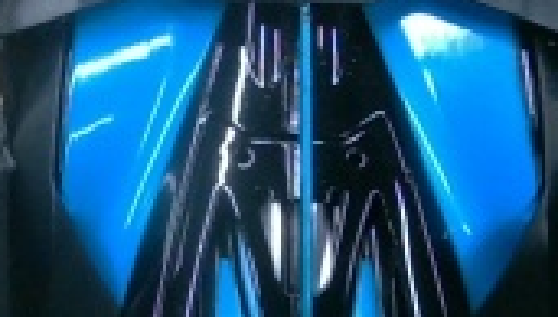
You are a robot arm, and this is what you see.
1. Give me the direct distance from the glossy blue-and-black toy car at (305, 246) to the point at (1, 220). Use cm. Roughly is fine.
~3 centimeters
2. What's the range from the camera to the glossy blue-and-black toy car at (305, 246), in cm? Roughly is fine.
~8 centimeters
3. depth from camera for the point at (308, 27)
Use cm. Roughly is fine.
~8 centimeters
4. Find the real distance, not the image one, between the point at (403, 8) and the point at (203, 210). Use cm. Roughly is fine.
~3 centimeters
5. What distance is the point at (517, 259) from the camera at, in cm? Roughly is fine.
~8 centimeters
